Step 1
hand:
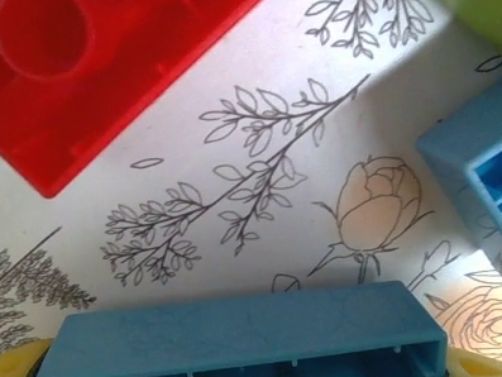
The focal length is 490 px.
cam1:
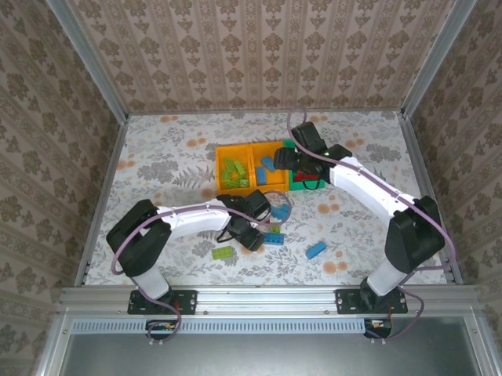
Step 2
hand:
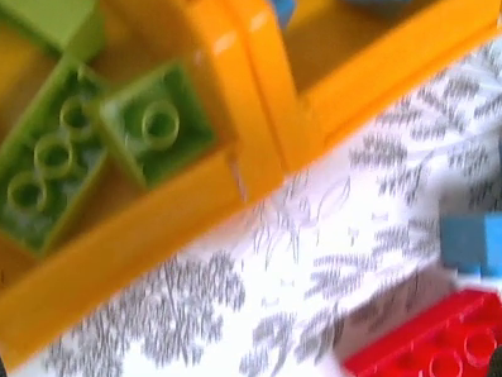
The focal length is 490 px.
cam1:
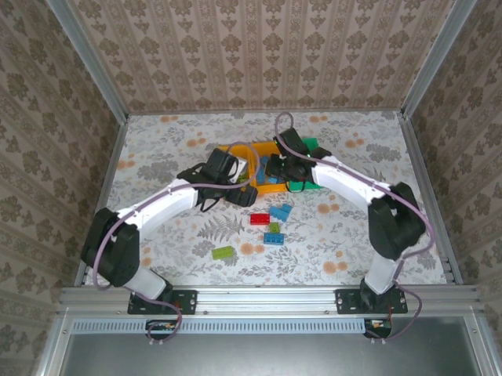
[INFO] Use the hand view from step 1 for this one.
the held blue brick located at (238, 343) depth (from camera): 8cm.
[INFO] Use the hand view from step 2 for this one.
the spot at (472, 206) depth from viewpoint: 21cm.
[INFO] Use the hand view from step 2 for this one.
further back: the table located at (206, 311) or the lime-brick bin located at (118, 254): The table.
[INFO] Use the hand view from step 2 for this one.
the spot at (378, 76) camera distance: 17cm.
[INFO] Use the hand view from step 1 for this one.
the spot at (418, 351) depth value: 8cm.
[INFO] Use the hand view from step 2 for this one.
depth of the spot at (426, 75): 18cm.
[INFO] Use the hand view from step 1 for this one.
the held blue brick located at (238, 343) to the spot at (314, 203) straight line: 3cm.
